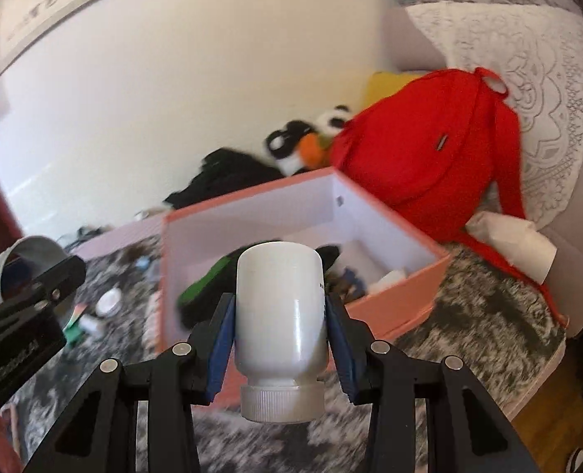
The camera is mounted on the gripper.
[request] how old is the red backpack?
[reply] can't tell from a photo
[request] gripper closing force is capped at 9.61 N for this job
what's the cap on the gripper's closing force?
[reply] it's capped at 9.61 N.
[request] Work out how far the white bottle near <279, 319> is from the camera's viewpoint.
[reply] approx. 10 cm
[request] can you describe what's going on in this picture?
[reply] a gripper's dark jaws are around a white bottle in front of an open box with some items in it, on a black and white patterned cloth with a red bag and soft toys behind.
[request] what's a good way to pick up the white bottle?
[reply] grip its sides gently, keep it level
